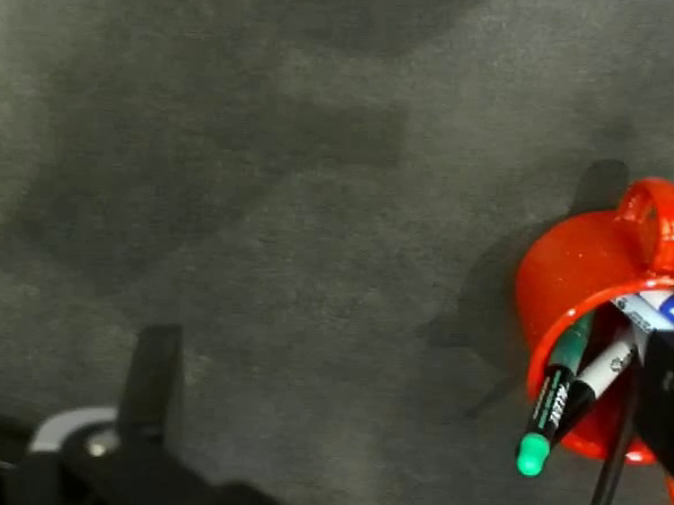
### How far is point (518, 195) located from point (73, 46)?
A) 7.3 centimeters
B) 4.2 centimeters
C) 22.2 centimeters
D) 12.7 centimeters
C)

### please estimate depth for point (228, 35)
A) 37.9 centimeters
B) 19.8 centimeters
A)

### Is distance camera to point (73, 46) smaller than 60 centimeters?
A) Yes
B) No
A)

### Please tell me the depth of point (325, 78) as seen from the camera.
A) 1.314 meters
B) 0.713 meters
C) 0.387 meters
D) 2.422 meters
C)

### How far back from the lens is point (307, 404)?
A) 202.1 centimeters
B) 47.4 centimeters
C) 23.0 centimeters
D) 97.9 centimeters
B)

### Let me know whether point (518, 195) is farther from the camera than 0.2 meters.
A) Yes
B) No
A)

